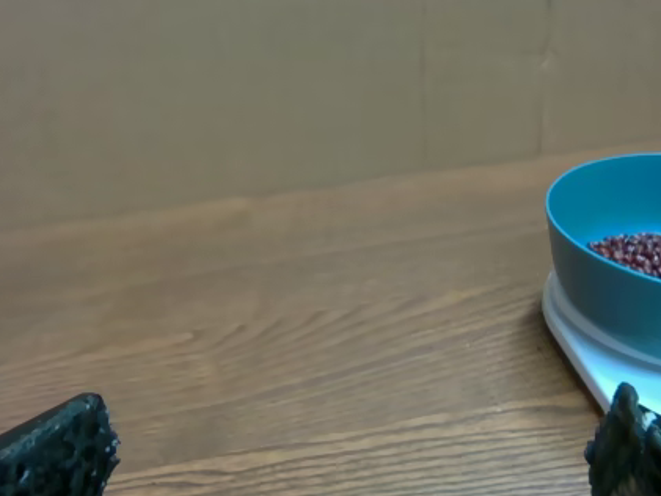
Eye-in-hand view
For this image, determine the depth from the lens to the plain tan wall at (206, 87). About 55.9 centimetres from the camera.
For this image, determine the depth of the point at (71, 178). About 59.6 centimetres from the camera.
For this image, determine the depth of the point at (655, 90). About 60.0 centimetres from the camera.
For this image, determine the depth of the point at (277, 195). About 61.1 centimetres from the camera.
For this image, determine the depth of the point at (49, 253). About 55.2 centimetres from the camera.
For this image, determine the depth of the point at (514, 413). About 29.4 centimetres from the camera.
